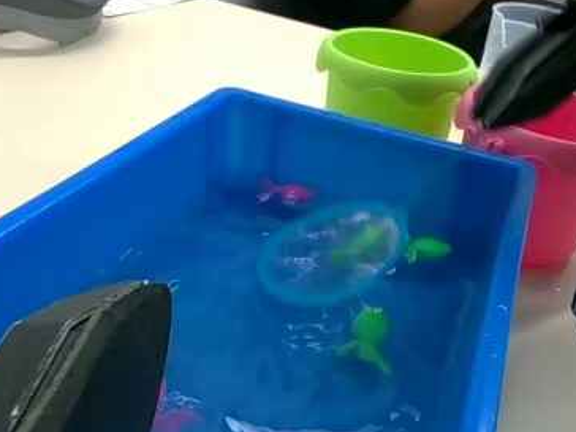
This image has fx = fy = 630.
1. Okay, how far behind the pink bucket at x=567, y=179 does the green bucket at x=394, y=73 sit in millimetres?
75
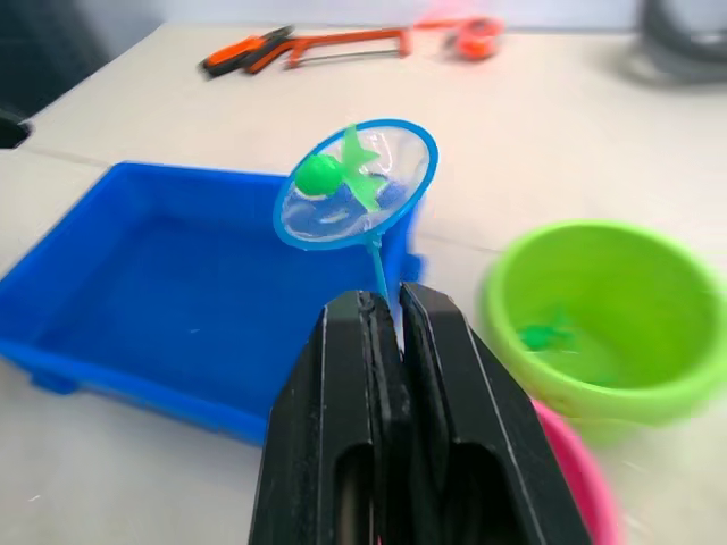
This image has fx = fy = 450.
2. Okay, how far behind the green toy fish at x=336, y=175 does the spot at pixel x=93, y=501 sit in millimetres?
78
